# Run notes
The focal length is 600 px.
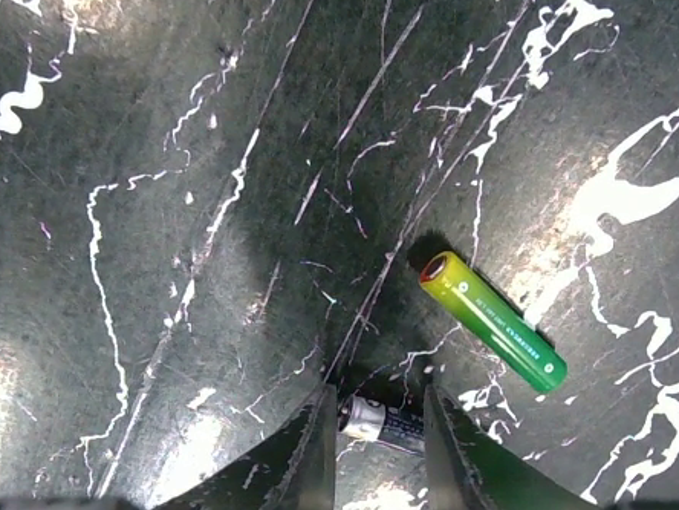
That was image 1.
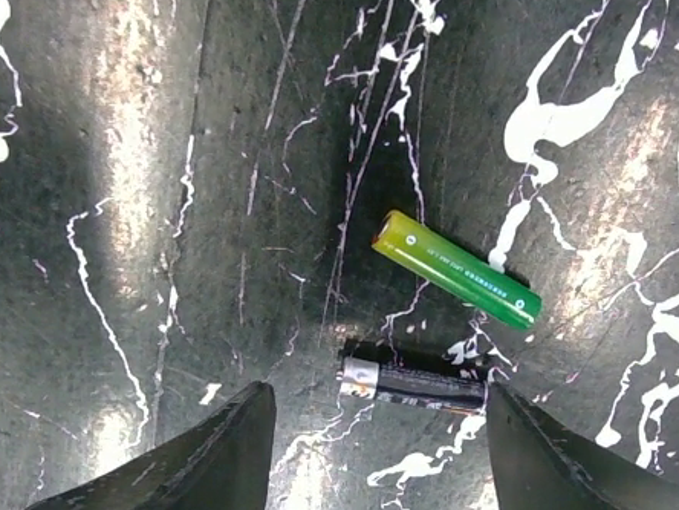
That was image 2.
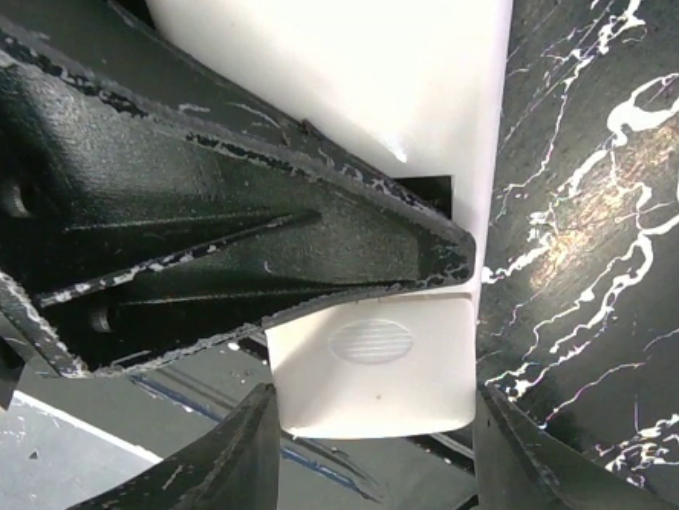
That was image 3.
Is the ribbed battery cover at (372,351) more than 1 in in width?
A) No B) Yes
A
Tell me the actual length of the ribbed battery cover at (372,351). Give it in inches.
0.8 in
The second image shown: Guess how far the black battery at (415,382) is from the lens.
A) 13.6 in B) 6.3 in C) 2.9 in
B
